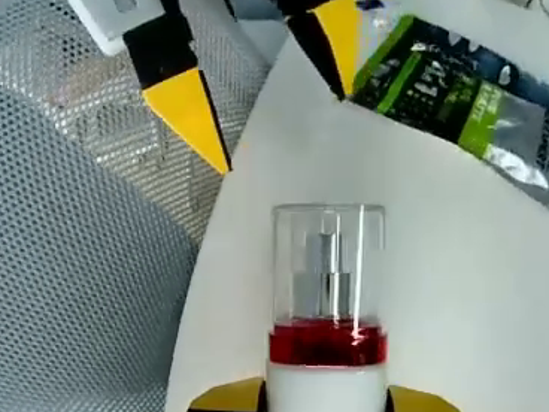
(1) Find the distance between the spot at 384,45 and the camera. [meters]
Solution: The spot at 384,45 sits about 0.199 meters away.
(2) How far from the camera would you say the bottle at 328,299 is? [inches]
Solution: Maybe 3.5 inches.
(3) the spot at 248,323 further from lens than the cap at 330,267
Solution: yep
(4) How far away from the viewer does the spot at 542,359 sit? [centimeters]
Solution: It's about 10.7 centimeters away.
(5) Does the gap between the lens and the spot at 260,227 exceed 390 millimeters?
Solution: nope
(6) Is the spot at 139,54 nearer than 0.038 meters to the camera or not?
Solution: nope
